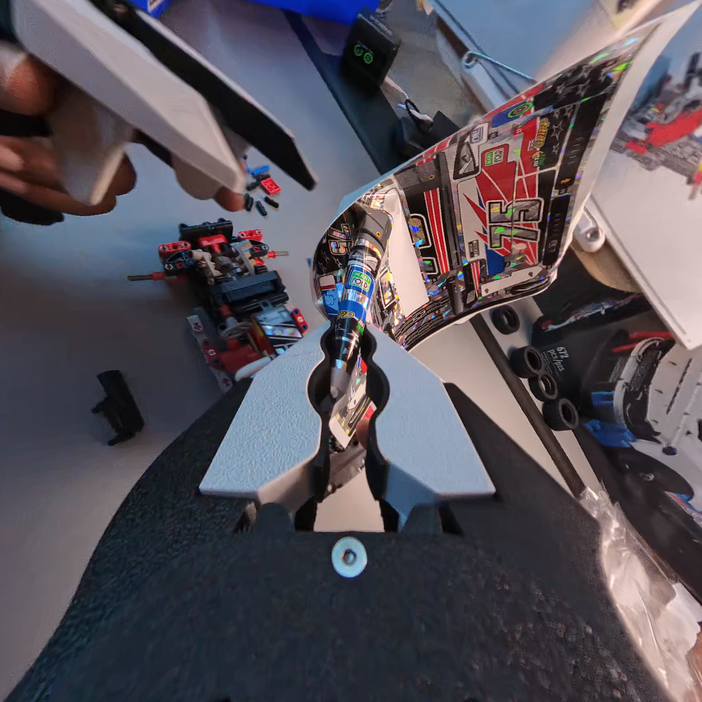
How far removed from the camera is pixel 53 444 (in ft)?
0.607

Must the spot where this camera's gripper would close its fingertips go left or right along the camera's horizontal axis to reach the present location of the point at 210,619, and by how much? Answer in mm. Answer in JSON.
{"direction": "left", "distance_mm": 20}

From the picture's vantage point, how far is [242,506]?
6.0 centimetres

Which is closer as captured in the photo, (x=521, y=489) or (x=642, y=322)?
(x=521, y=489)

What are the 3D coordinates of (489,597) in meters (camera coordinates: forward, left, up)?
(0.045, -0.021, -0.038)

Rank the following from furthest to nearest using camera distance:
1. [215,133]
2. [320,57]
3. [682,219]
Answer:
[320,57]
[682,219]
[215,133]

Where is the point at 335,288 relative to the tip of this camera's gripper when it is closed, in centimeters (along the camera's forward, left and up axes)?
(0.1, 0.8, 1.8)

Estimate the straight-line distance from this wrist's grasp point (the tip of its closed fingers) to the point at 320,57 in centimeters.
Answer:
53.1

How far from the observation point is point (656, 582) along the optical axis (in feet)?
1.072

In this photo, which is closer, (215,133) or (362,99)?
(215,133)

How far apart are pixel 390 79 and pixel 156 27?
1.696ft

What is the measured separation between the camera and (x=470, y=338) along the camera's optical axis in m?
0.394

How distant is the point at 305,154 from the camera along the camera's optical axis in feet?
1.213

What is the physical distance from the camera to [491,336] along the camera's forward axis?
416 millimetres

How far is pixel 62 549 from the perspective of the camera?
172 mm

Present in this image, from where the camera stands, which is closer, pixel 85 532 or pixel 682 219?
pixel 85 532

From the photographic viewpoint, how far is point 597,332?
37.0 centimetres

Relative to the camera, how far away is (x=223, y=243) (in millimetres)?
252

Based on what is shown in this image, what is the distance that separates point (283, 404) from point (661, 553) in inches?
22.18

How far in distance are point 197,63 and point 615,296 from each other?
474 millimetres

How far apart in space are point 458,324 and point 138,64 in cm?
37.6

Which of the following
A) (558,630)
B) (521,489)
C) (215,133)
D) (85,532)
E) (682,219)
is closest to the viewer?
(558,630)

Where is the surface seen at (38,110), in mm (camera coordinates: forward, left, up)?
(100, 106, 82)

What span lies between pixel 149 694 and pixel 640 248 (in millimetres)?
373

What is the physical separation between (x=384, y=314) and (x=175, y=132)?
4.25 inches

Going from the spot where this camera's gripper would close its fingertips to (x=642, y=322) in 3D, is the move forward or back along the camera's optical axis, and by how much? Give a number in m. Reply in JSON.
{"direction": "forward", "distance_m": 0.181}

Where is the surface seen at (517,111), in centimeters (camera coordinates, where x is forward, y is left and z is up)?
(12.4, -7.0, 10.1)
